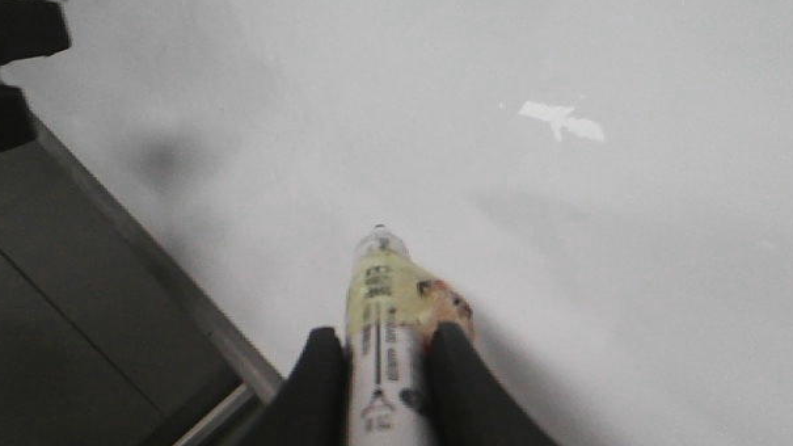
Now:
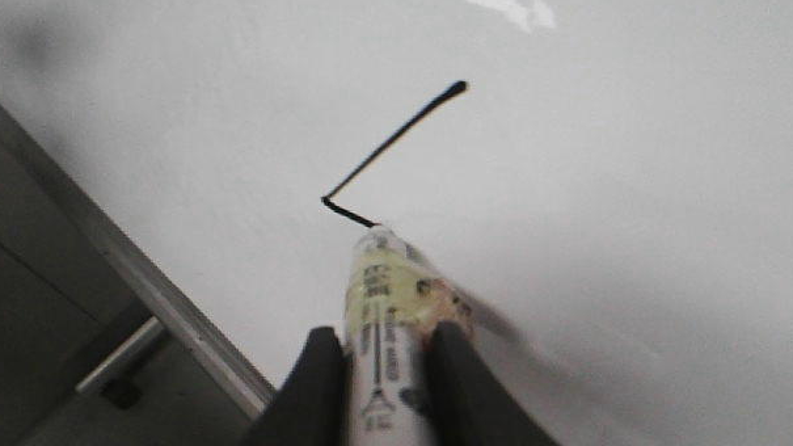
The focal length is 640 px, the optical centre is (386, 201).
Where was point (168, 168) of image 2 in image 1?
[273, 264]
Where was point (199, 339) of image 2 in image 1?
hidden
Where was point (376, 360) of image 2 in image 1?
moved
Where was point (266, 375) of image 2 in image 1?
hidden
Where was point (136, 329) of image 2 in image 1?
[196, 423]
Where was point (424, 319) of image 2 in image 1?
moved
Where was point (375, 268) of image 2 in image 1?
moved
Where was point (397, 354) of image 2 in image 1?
moved
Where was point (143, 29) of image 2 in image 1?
[260, 152]
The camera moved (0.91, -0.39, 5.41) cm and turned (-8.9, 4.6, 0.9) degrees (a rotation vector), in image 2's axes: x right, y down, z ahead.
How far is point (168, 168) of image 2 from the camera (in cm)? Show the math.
In image 1: (273, 264)
Lens distortion: small
Corrected for the turn = (273, 264) rotated by (8.9, -4.6, -0.9) degrees = (220, 167)
Shift in x = 220 − 168 = 52 px
Pixels from centre = 220 − 386 = -166 px
Depth = (focal length × move right − pixels from centre × move ahead) ÷ shift = (640 × 0.91 − (-166) × 5.41) ÷ 52 = (582.4 − (-898.06)) ÷ 52 = 1480.46 ÷ 52 = 28.5 cm
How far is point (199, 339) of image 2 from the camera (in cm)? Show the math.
In image 1: hidden, so can't triangulate
Estimated depth ≈ 28.3 cm
